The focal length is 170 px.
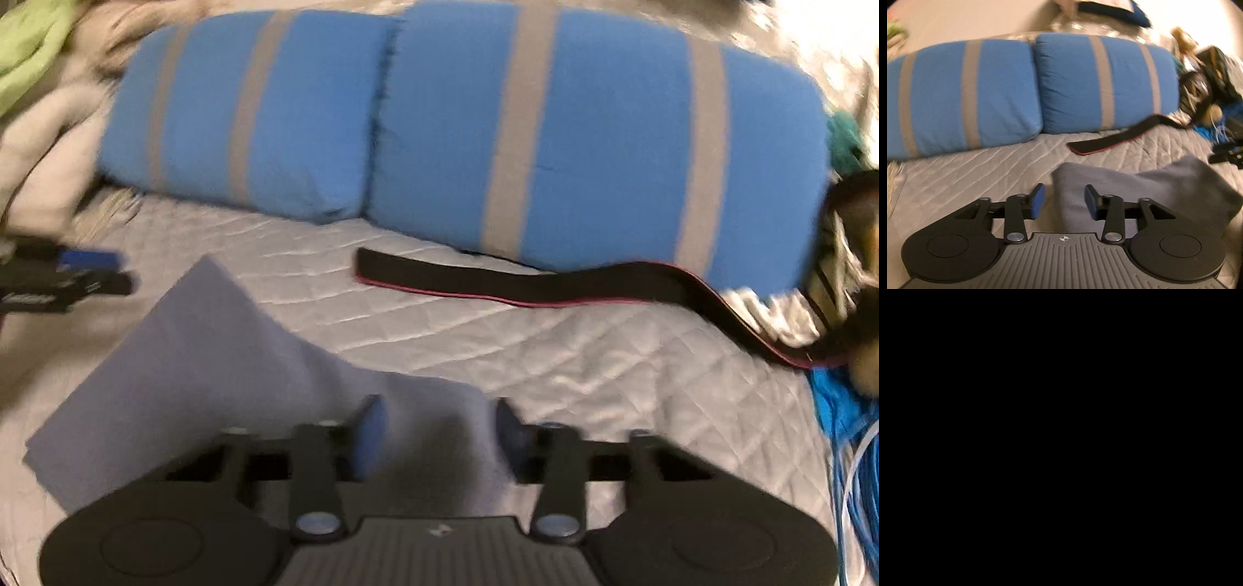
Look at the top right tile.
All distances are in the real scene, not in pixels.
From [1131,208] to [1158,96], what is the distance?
0.558 metres

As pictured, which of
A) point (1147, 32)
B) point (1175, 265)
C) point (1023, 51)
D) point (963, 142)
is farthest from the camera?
point (1147, 32)

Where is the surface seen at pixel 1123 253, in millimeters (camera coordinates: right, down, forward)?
(21, 38, 48)

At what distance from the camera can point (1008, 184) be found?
349 mm

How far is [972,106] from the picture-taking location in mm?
338

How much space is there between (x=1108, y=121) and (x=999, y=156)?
32.2cm

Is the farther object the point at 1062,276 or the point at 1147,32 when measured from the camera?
the point at 1147,32

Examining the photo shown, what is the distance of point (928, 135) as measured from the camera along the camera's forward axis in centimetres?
30.1

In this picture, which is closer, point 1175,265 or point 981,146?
point 1175,265

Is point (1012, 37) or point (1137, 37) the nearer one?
point (1012, 37)

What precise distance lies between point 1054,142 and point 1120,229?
40.0 cm

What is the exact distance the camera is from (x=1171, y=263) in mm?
37

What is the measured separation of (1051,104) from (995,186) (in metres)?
0.248

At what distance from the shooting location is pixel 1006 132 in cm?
38.7

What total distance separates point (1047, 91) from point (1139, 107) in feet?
0.980

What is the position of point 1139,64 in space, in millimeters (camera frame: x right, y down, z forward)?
(251, -280, 463)

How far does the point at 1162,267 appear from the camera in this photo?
0.037 meters

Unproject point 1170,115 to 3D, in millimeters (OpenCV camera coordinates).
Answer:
(409, -123, 538)

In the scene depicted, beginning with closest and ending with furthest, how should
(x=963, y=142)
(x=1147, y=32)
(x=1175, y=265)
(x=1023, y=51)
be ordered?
(x=1175, y=265) < (x=963, y=142) < (x=1023, y=51) < (x=1147, y=32)

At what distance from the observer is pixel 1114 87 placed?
0.449m

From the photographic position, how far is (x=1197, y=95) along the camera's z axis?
1.698ft

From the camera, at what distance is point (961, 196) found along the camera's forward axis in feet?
1.027

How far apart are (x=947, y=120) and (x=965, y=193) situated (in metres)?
0.179
